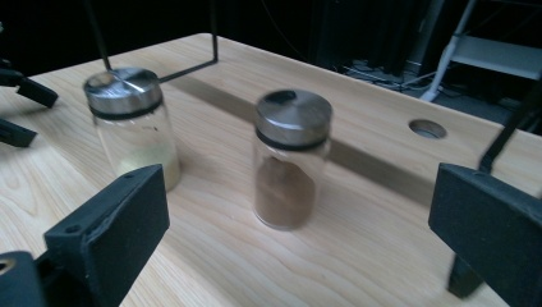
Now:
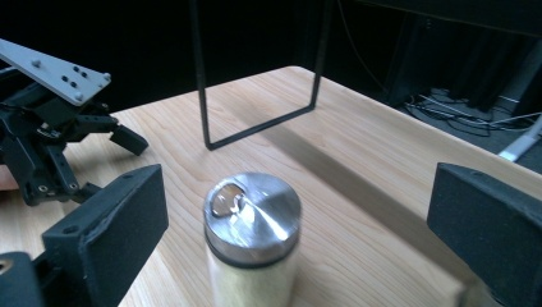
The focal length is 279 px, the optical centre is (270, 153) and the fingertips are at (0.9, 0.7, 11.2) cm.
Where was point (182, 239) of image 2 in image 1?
[93, 155]
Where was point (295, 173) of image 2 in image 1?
[196, 105]
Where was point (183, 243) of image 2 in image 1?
[94, 157]
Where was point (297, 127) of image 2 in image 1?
[200, 75]
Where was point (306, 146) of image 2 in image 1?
[206, 87]
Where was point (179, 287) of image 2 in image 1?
[91, 182]
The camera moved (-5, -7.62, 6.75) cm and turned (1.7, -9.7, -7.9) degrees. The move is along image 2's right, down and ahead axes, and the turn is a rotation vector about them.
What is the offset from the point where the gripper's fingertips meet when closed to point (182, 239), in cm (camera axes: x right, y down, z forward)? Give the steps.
In image 1: (93, 155)
Lens distortion: small
With the camera's turn undone = (93, 155) rotated by (-1.7, 9.7, 7.9) degrees = (154, 144)
Parallax in y = 144 - 239 = -95 px
Pixels from centre = 144 - 153 = -9 px
Depth = (focal length * move down - pixels from centre * move ahead) / parallax = (279 * (-7.62) - (-9) * 6.75) / (-95) = (-2125.98 - (-60.75)) / (-95) = -2065.23 / (-95) = 21.7 cm
Right of the camera = (x - centre x) * depth / focal length = (182 - 270) * 21.7 / 279 = -6.8 cm
Down from the camera = (y - centre y) * depth / focal length = (239 - 153) * 21.7 / 279 = 6.7 cm
Offset = (right, down, depth) - fingertips = (-6.8, 6.7, 21.7) - (0.9, 0.7, 11.2) = (-7.7, 6.0, 10.5) cm
Would closing now pinch that exact spot? no
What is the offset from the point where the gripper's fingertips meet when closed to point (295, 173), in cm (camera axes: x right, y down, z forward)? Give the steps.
In image 1: (196, 105)
Lens distortion: small
With the camera's turn undone = (196, 105) rotated by (-1.7, 9.7, 7.9) degrees = (251, 108)
Parallax in y = 108 - 173 = -65 px
Pixels from centre = 108 - 153 = -45 px
Depth = (focal length * move down - pixels from centre * move ahead) / parallax = (279 * (-7.62) - (-45) * 6.75) / (-65) = (-2125.98 - (-303.75)) / (-65) = -1822.23 / (-65) = 28.0 cm
Right of the camera = (x - centre x) * depth / focal length = (295 - 270) * 28.0 / 279 = 2.5 cm
Down from the camera = (y - centre y) * depth / focal length = (173 - 153) * 28.0 / 279 = 2.0 cm
Offset = (right, down, depth) - fingertips = (2.5, 2.0, 28.0) - (0.9, 0.7, 11.2) = (1.6, 1.3, 16.8) cm
Would closing now pinch that exact spot? no
